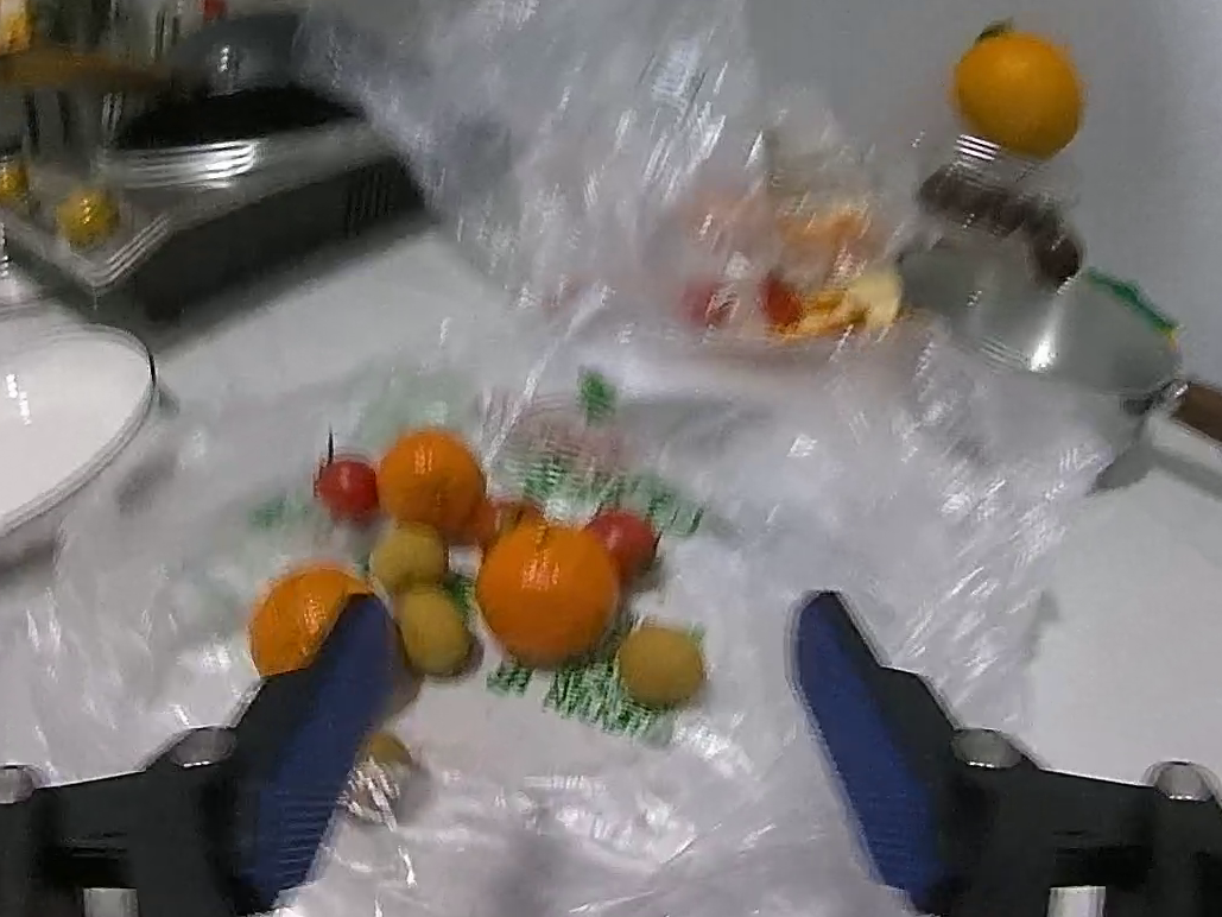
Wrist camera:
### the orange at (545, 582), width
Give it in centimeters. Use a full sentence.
The width across the orange at (545, 582) works out to 4cm.

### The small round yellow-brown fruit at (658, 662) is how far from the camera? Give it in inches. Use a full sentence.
The camera is separated from the small round yellow-brown fruit at (658, 662) by 8in.

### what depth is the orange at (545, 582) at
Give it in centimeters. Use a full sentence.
In this image, the depth of the orange at (545, 582) is roughly 21cm.

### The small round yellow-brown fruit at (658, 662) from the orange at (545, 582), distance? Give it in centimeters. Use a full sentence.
In the real scene, the small round yellow-brown fruit at (658, 662) and the orange at (545, 582) are separated by 4cm, point to point.

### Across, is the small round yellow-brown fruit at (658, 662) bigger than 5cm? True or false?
False

